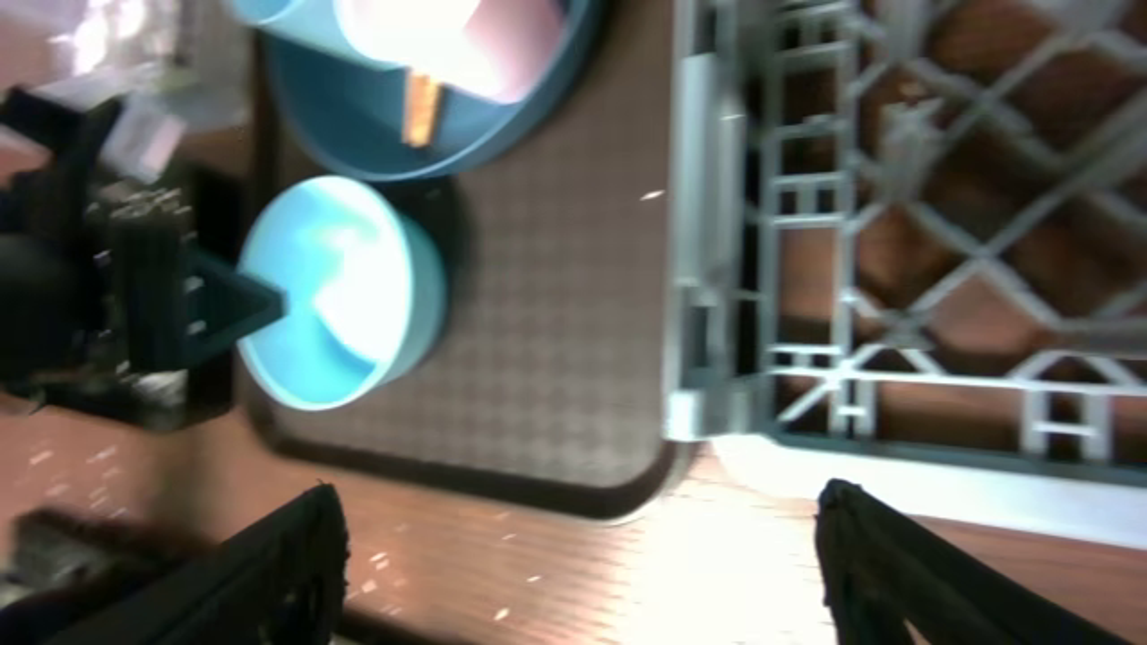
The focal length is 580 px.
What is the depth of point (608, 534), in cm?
28.0
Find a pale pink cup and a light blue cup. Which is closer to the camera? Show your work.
Pale pink cup: pixel (479, 43), depth ≈ 23.1 cm
Light blue cup: pixel (352, 260), depth ≈ 34.5 cm
Compare the depths: 23.1 < 34.5
Closer: pale pink cup
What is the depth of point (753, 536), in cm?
25.0
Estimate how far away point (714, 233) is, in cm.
16.8
